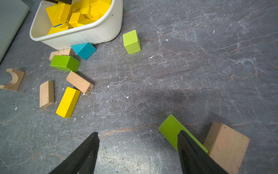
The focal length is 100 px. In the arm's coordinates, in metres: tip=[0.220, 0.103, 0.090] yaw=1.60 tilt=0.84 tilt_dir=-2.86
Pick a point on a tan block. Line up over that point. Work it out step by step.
Tan block: pixel (225, 144)
Spot straight below the gripper: (149, 132)
Gap right in the image: about 0.096 m
Gap up in the image: about -0.007 m
Image right, in the arm's axes = (cos(yaw), sin(yaw)) = (cos(1.60), sin(1.60)) = (-0.029, 1.000)
Image up, in the arm's axes = (-sin(yaw), cos(yaw)) = (-1.000, -0.029)
Move = gap right * image right + gap up * image up = 0.096 * (-0.029, 1.000) + (-0.007) * (-1.000, -0.029) = (0.004, 0.096) m
Goal = tip + move = (0.220, 0.103) + (0.004, 0.096) = (0.224, 0.199) m
Distance to move = sqrt(0.004^2 + 0.096^2) = 0.096 m
Lined up before moving (within 0.02 m)? 0.096 >= 0.02, so no
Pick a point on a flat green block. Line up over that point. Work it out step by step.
Flat green block: pixel (169, 129)
Spot straight below the gripper: (149, 132)
Gap right in the image: about 0.033 m
Gap up in the image: about 0.007 m
Image right, in the arm's axes = (cos(yaw), sin(yaw)) = (cos(1.60), sin(1.60)) = (-0.029, 1.000)
Image up, in the arm's axes = (-sin(yaw), cos(yaw)) = (-1.000, -0.029)
Move = gap right * image right + gap up * image up = 0.033 * (-0.029, 1.000) + 0.007 * (-1.000, -0.029) = (-0.008, 0.033) m
Goal = tip + move = (0.220, 0.103) + (-0.008, 0.033) = (0.212, 0.136) m
Distance to move = sqrt((-0.008)^2 + 0.033^2) = 0.034 m
Lined up before moving (within 0.02 m)? 0.034 >= 0.02, so no
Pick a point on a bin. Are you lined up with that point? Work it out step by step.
Bin: pixel (93, 33)
Spot straight below the gripper: (149, 132)
Gap right in the image: about -0.112 m
Gap up in the image: about 0.186 m
Image right, in the arm's axes = (cos(yaw), sin(yaw)) = (cos(1.60), sin(1.60)) = (-0.029, 1.000)
Image up, in the arm's axes = (-sin(yaw), cos(yaw)) = (-1.000, -0.029)
Move = gap right * image right + gap up * image up = -0.112 * (-0.029, 1.000) + 0.186 * (-1.000, -0.029) = (-0.183, -0.117) m
Goal = tip + move = (0.220, 0.103) + (-0.183, -0.117) = (0.037, -0.014) m
Distance to move = sqrt((-0.183)^2 + (-0.117)^2) = 0.217 m
Lined up (within 0.02 m)? 0.217 >= 0.02, so no
